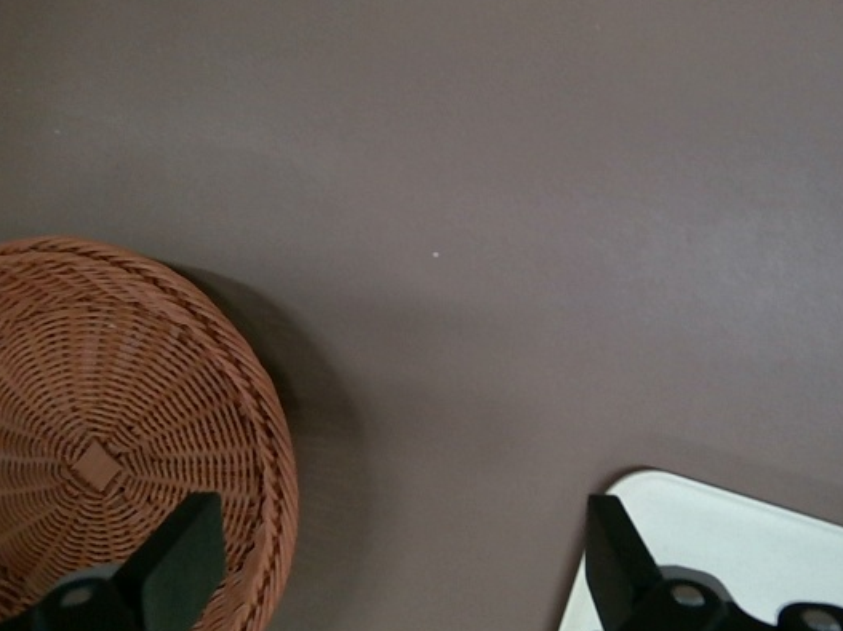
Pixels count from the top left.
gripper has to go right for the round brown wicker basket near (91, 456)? no
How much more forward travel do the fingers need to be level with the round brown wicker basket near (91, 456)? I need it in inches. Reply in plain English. In the gripper's forward direction, the gap from the tips to the round brown wicker basket near (91, 456) measures 8.9 inches.
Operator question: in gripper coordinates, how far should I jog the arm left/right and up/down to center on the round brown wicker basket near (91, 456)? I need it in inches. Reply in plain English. In the end effector's frame, pointing the fingers straight at the round brown wicker basket near (91, 456) calls for a shift of 8.7 inches to the left and 3.3 inches down.
